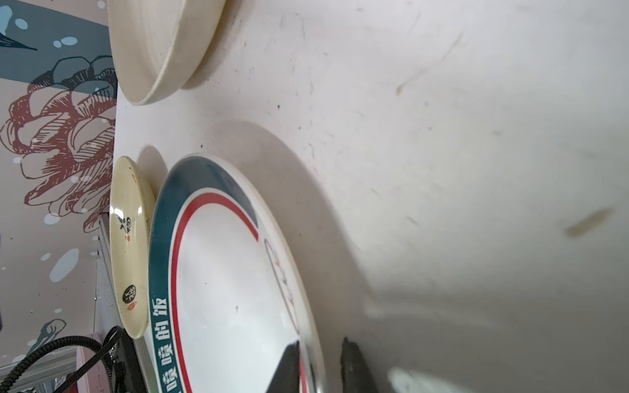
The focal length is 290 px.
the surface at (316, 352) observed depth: 83 mm
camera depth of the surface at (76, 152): 428 mm
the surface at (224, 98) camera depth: 153 mm
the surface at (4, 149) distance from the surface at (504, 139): 550 mm
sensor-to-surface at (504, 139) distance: 61 mm
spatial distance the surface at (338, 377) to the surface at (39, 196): 529 mm
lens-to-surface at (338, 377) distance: 101 mm
